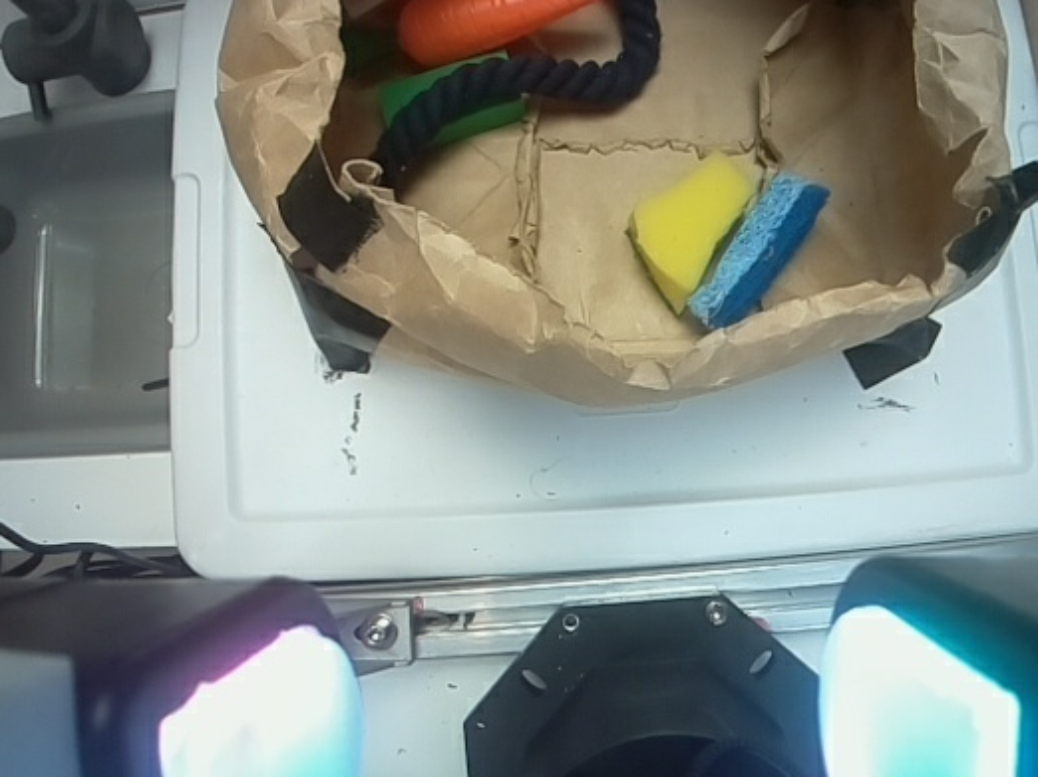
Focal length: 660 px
Q1. Which way should the blue sponge near <782, 215> slide to get farther from the centre of the photo, left or right?
a. right b. left
A1. a

Q2. Suppose a toy car drives from the blue sponge near <782, 215> straight to the photo's left side. Does it have to cross the middle of the photo?
a. no b. yes
A2. b

